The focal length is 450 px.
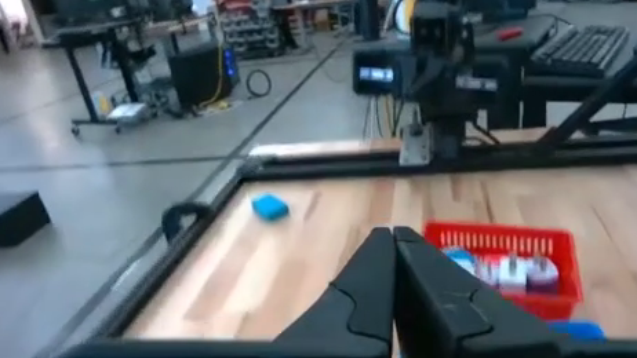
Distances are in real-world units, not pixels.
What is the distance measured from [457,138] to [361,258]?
0.67 m

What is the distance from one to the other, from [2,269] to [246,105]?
7.914ft

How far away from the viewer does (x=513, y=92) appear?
0.95m

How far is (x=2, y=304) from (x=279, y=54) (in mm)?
3981

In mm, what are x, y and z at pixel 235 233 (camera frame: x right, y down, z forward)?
(-119, 78, 658)

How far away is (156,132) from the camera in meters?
3.93

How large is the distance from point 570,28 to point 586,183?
27.50 inches

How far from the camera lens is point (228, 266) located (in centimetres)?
58.5

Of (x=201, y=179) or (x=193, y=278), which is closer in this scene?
(x=193, y=278)

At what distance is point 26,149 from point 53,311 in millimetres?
2631

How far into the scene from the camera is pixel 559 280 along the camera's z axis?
1.372 ft

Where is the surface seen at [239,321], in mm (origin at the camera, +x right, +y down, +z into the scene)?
(-84, 152, 488)

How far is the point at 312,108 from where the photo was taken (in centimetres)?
386.6

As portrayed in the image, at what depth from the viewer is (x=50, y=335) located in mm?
1792

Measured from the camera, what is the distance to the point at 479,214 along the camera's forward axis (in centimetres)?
59.9

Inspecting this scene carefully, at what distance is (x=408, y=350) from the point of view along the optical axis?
0.09 m

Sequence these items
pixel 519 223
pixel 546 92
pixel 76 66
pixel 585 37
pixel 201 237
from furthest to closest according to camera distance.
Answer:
pixel 76 66, pixel 585 37, pixel 546 92, pixel 201 237, pixel 519 223

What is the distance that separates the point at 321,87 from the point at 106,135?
78.63 inches

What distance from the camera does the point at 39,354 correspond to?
1.71 meters

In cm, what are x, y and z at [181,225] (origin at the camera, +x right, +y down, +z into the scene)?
(-20.7, 7.0, 69.7)

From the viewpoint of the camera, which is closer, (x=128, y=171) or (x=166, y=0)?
(x=128, y=171)

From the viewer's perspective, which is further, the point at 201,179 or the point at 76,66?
the point at 76,66

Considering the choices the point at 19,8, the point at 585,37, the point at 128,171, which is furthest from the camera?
the point at 19,8
